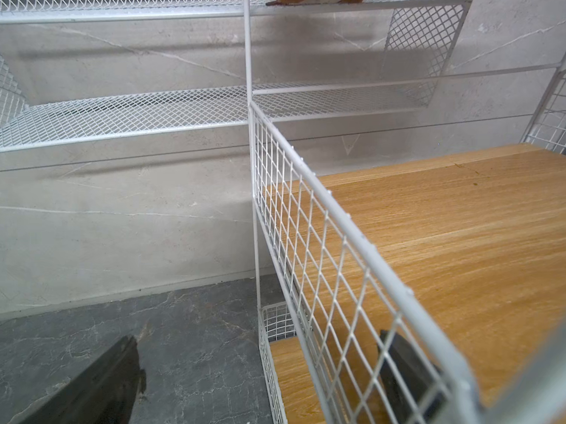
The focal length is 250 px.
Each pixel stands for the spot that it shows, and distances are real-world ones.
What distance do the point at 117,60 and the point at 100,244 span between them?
0.263 metres

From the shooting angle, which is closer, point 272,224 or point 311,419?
point 272,224

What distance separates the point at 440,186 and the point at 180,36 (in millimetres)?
307

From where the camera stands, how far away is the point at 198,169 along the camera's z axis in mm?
368

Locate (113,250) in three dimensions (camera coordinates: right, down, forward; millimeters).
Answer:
(-281, 59, 396)

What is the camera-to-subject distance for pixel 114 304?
1.319ft

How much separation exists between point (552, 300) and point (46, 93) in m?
0.462

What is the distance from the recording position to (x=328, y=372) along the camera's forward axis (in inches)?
4.21

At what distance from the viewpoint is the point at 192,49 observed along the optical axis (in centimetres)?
29.1

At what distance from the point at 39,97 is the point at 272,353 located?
414 mm

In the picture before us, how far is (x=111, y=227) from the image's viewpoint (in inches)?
14.76

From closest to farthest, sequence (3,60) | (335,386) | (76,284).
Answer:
(335,386)
(3,60)
(76,284)

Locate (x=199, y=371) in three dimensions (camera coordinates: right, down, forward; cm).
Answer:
(-11.3, 20.0, 33.3)

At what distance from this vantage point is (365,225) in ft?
0.601

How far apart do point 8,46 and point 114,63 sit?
102 mm

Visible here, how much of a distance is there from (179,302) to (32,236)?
0.244 metres

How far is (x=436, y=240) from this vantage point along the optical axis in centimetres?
17.1

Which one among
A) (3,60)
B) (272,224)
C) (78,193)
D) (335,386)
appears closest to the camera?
(335,386)

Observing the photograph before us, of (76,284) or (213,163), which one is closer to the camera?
(213,163)

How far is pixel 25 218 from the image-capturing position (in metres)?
0.340

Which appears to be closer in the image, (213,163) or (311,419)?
(311,419)

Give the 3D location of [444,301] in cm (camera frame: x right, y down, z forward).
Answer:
(7.9, 4.1, 13.5)

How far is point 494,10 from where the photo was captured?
0.377 metres
